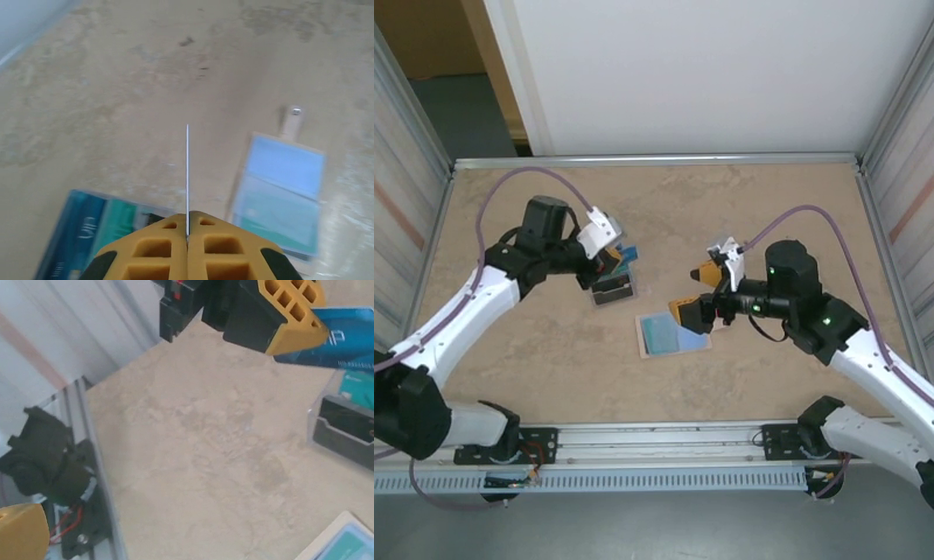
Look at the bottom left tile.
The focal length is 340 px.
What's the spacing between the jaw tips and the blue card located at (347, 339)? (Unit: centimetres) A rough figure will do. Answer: The distance from the fingertips to the blue card located at (347, 339) is 16 centimetres.
